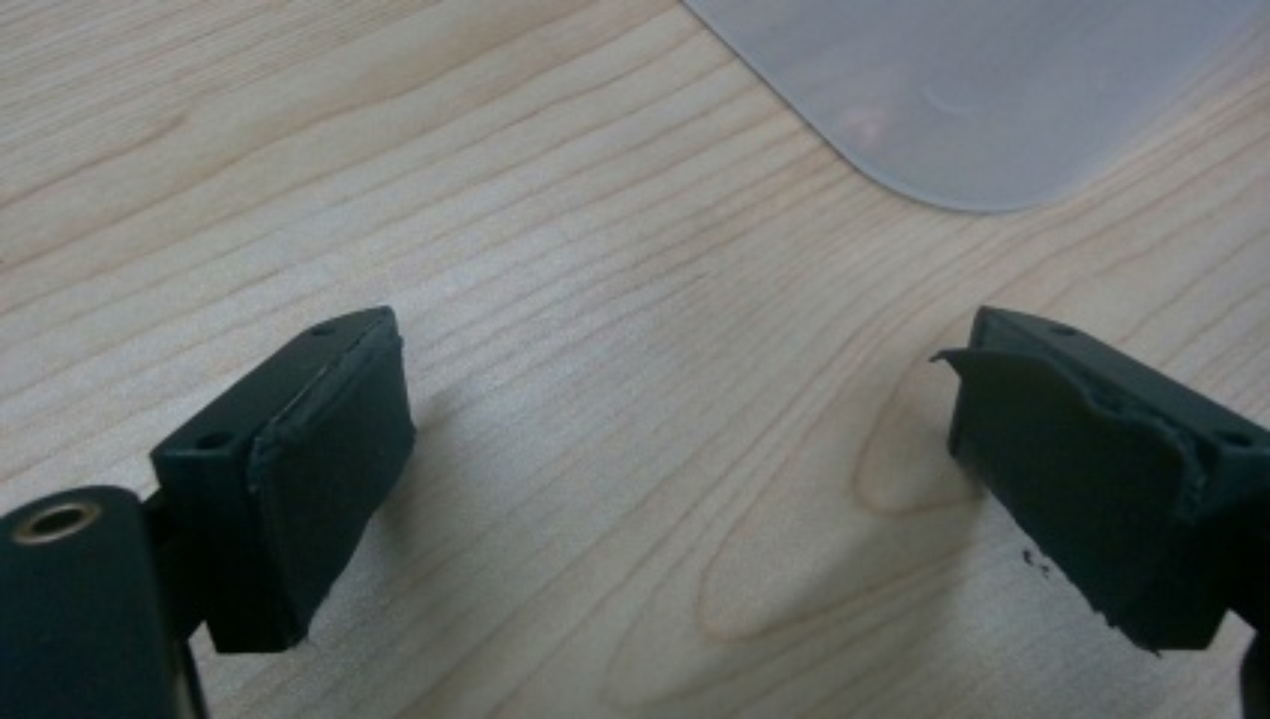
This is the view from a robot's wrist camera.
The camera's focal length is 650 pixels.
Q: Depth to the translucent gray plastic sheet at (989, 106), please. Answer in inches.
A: 5.1
